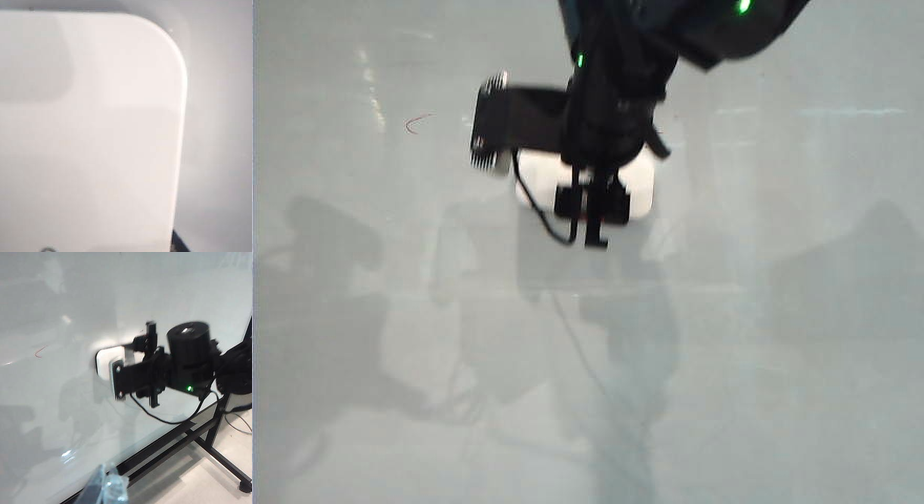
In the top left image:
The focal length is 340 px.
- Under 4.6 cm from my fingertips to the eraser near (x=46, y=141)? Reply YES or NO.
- YES
